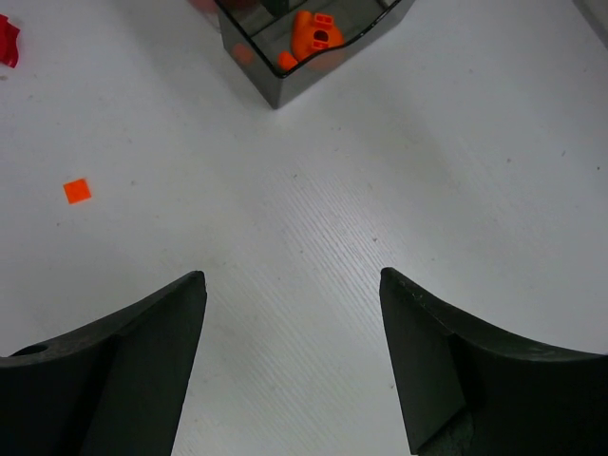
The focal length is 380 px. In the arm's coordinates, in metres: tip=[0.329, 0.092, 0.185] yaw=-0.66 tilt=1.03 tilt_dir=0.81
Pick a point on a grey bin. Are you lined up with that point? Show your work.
Grey bin: at (285, 81)
Spot straight below the gripper: (266, 284)
Error right in the image ≈ 0.009 m
Error up in the image ≈ 0.142 m
Image right, in the arm's axes = (cos(yaw), sin(yaw)) = (cos(-0.66), sin(-0.66)) = (0.790, -0.613)
Image up, in the arm's axes = (-sin(yaw), cos(yaw)) = (0.613, 0.790)
Move = error right × image right + error up × image up = 0.009 × (0.790, -0.613) + 0.142 × (0.613, 0.790) = (0.094, 0.107) m
New position = tip + move = (0.329, 0.092) + (0.094, 0.107) = (0.423, 0.199) m
Length of the move = √(0.094² + 0.107²) = 0.142 m
Lined up (within 0.02 m)? 0.142 ≥ 0.02, so no
